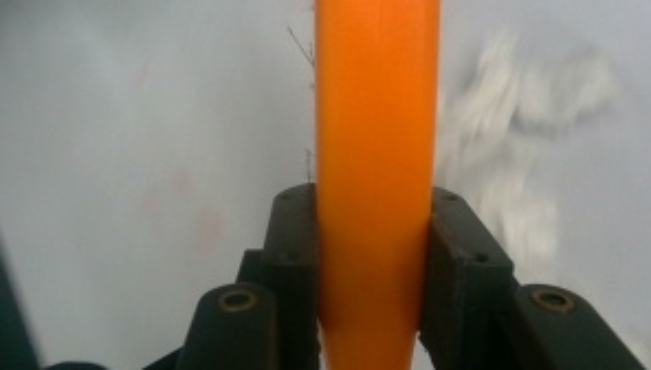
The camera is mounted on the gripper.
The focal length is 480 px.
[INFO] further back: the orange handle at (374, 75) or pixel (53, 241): pixel (53, 241)
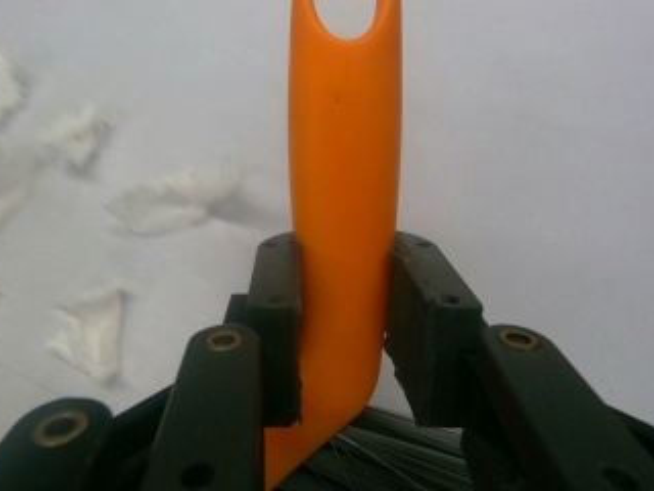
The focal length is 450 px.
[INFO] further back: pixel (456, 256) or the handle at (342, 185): pixel (456, 256)
